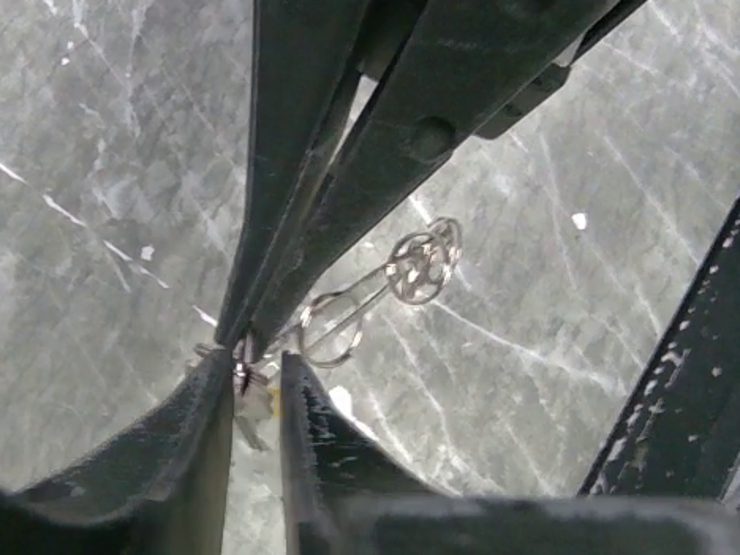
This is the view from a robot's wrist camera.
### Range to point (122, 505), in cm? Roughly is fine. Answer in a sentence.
Seen from the camera, point (122, 505) lies at a depth of 7 cm.

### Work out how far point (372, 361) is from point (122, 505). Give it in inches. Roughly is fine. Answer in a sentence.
distance from point (372, 361) to point (122, 505) is roughly 12 in

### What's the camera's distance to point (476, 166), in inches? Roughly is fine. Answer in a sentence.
Along the camera's viewing axis, point (476, 166) is 16 in out.

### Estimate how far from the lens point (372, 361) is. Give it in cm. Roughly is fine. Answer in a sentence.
Point (372, 361) is at a depth of 36 cm.

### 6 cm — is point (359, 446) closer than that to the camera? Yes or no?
No

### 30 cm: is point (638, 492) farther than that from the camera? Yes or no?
Yes

